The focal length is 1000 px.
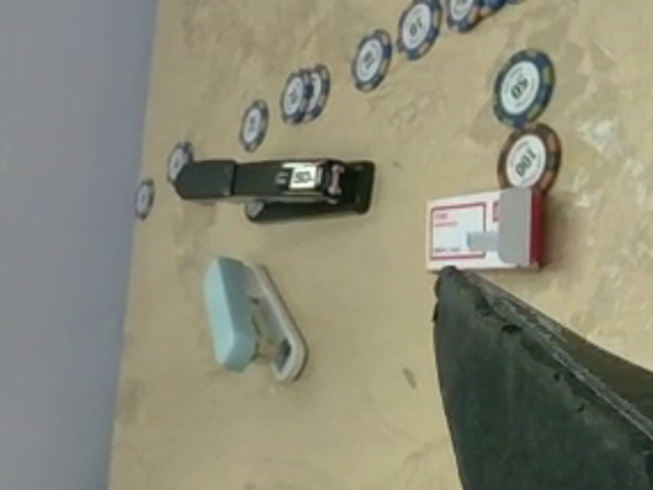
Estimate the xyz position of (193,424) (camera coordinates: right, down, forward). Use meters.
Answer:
(-0.103, 0.136, 0.763)

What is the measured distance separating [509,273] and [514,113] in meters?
0.080

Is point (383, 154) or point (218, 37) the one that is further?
point (218, 37)

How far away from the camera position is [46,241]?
96.2 cm

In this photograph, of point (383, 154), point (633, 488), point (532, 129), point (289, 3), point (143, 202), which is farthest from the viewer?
point (143, 202)

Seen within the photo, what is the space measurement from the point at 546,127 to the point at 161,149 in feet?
1.646

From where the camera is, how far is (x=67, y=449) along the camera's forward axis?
36.91 inches

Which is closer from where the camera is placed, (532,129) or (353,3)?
(532,129)

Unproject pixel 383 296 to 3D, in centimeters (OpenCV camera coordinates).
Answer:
(3.0, 2.9, 57.8)

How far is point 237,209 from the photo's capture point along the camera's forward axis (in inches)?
29.81

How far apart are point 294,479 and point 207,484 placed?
124 millimetres

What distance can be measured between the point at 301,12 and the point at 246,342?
256mm

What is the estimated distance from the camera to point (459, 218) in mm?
506

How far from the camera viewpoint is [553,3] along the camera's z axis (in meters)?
0.500

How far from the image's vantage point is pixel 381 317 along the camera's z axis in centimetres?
57.9

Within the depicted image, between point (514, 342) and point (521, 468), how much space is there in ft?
0.047

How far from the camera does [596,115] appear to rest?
0.463 meters

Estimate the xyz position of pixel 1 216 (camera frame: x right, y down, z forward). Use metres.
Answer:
(-0.318, -0.027, 0.942)

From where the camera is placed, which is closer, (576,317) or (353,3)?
(576,317)

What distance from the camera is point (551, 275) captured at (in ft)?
1.546

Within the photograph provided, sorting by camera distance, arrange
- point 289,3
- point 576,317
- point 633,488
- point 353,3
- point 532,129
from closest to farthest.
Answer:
1. point 633,488
2. point 576,317
3. point 532,129
4. point 353,3
5. point 289,3

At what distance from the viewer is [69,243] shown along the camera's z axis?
3.194 ft

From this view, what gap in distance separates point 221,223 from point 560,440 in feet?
2.249
